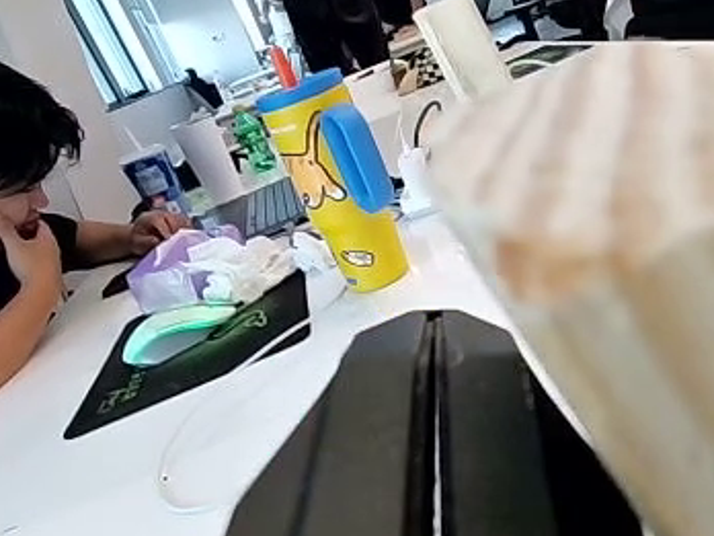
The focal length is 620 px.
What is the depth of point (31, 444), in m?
0.580
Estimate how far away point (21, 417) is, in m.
0.645
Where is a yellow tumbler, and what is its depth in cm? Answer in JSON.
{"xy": [321, 134], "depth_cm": 54.6}
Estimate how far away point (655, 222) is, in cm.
7.0
